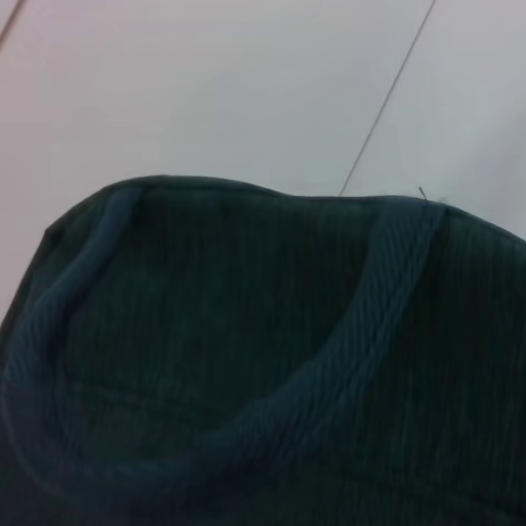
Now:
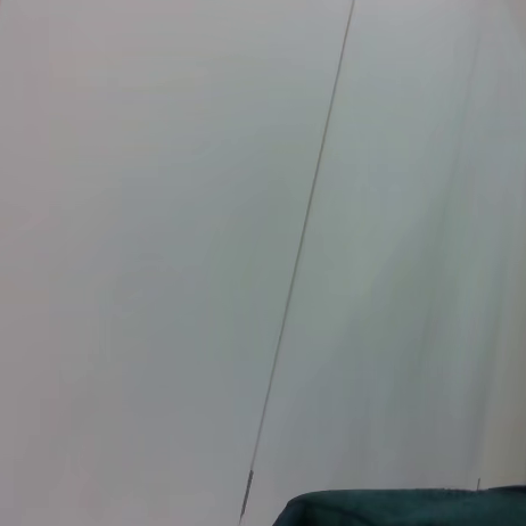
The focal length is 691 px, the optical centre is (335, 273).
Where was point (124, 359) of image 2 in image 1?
[195, 161]
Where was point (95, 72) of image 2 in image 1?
out of view
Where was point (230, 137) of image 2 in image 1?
out of view
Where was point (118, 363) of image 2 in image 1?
[189, 163]
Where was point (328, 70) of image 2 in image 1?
out of view
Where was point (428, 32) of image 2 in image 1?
out of view
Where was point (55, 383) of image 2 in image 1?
[129, 159]
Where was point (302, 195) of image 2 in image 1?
[396, 58]
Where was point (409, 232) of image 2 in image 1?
[491, 135]
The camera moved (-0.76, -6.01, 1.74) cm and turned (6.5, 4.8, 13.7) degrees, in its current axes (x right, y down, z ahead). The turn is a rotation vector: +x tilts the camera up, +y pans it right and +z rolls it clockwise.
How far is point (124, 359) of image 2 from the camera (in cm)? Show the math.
In image 1: (195, 161)
Lens distortion: small
Without the rotation = (195, 161) rotated by (-6.5, -4.8, -13.7) degrees = (122, 282)
Disparity in y = 282 - 359 = -77 px
Pixels from centre = 282 - 273 = 9 px
Depth = (focal length * move down - pixels from centre * move ahead) / disparity = (691 * (-6.01) - 9 * 1.74) / (-77) = (-4152.91 - 15.66) / (-77) = -4168.57 / (-77) = 54.1 cm
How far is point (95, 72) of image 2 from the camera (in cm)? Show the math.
In image 1: out of view, so can't triangulate
Depth by eye: about 50.1 cm
